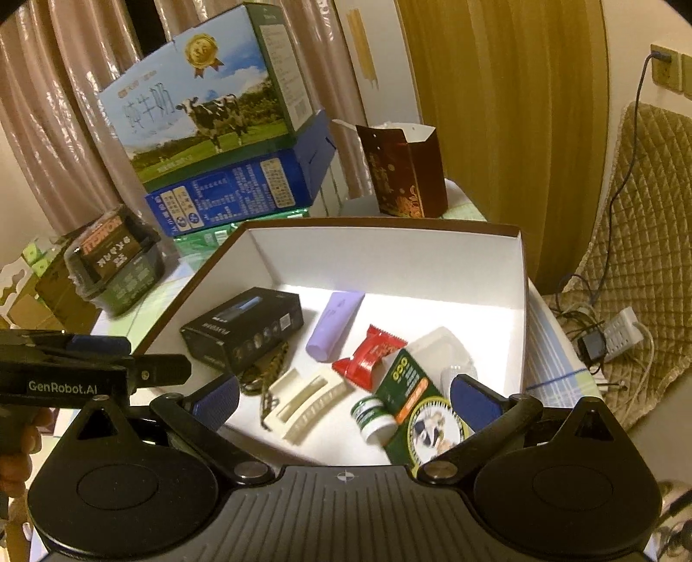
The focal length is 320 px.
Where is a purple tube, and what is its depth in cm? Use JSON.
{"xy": [335, 324], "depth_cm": 36.9}
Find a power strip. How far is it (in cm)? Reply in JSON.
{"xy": [618, 333], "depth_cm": 46.8}
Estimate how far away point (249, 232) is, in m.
0.415
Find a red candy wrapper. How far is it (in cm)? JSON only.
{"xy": [371, 354], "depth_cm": 32.2}
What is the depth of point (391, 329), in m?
0.369
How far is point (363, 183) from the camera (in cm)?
118.0
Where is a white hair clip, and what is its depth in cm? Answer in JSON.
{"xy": [309, 402], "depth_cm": 30.2}
